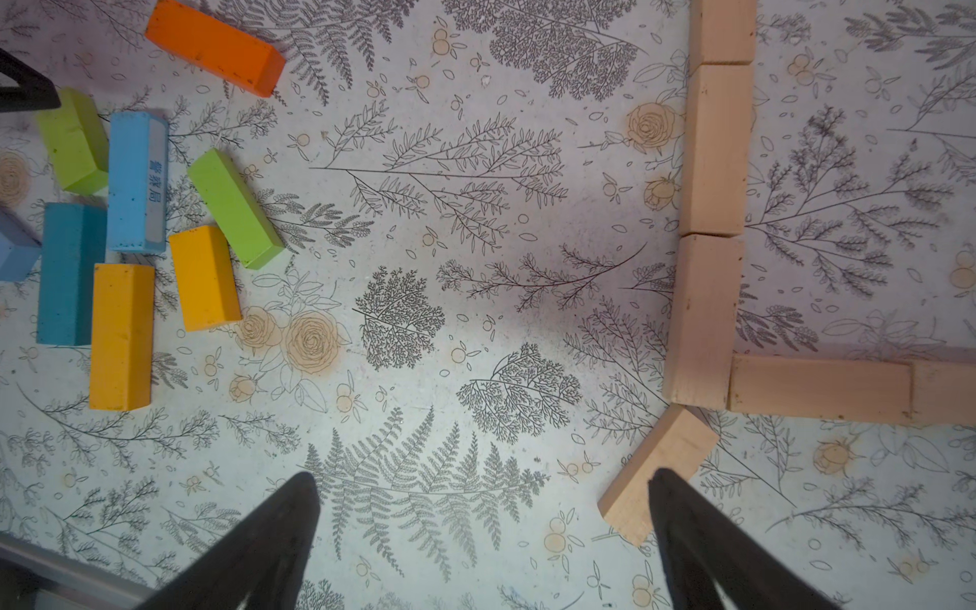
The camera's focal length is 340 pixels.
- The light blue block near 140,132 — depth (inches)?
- Estimated at 9.1 inches.
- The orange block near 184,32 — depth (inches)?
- Estimated at 9.0 inches.
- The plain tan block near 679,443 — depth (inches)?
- Estimated at 7.6 inches.
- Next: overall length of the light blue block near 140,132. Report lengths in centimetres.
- Around 8.9 centimetres, longest side.
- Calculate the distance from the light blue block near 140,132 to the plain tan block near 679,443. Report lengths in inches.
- About 15.3 inches apart.
